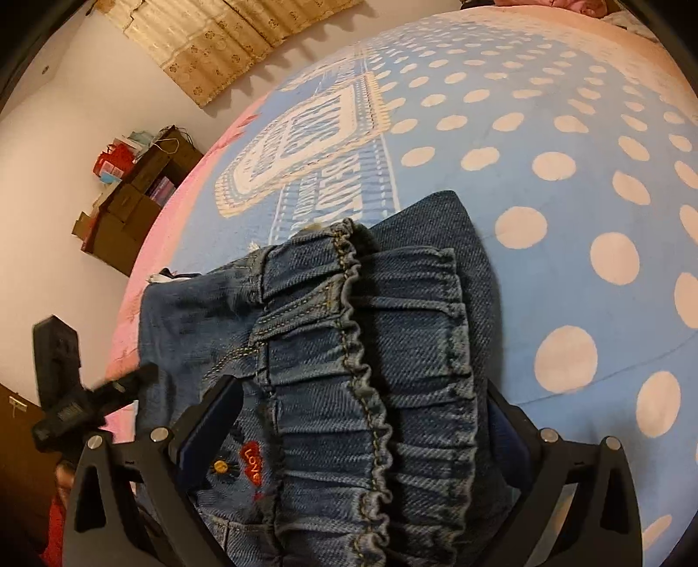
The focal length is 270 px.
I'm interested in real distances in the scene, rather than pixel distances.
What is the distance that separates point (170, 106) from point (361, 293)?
2680 mm

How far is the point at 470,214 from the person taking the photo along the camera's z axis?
14.1 centimetres

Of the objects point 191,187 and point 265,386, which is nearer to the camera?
point 265,386

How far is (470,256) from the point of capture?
0.105 m

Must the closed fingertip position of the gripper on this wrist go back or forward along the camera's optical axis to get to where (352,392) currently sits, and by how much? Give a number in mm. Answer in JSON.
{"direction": "back", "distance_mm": 48}

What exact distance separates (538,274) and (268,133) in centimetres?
54.0

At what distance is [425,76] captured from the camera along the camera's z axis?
0.879 feet

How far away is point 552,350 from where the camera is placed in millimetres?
87

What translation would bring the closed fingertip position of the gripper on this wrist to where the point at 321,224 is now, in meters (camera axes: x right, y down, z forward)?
(-0.025, -0.098, 0.082)

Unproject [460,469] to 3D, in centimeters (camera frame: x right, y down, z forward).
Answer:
(3.3, 5.2, 6.4)

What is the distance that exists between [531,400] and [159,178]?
7.709 feet

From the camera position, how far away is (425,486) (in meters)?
0.064

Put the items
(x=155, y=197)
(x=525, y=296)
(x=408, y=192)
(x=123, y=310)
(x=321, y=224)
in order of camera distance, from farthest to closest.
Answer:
(x=155, y=197)
(x=123, y=310)
(x=321, y=224)
(x=408, y=192)
(x=525, y=296)

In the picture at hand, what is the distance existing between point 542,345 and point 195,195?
1.991ft

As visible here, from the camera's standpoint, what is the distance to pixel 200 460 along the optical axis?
6.4 centimetres

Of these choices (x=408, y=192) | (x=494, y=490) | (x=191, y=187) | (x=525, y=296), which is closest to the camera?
(x=494, y=490)

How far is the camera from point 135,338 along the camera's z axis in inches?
12.54

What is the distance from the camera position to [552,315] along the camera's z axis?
9.3 cm

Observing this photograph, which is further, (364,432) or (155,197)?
(155,197)

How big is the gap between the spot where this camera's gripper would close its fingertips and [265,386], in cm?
4.6

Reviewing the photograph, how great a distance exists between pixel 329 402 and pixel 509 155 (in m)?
0.188

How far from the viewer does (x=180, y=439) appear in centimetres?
6.0

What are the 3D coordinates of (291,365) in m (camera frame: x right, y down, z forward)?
(-0.022, 0.025, 0.096)

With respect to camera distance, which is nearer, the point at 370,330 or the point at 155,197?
the point at 370,330

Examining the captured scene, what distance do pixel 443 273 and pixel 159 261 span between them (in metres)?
0.497

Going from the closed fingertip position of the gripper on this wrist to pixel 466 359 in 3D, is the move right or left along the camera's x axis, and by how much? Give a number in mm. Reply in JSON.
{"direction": "right", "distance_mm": 36}

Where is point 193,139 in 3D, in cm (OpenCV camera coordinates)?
(-146.8, -148.7, 182.6)
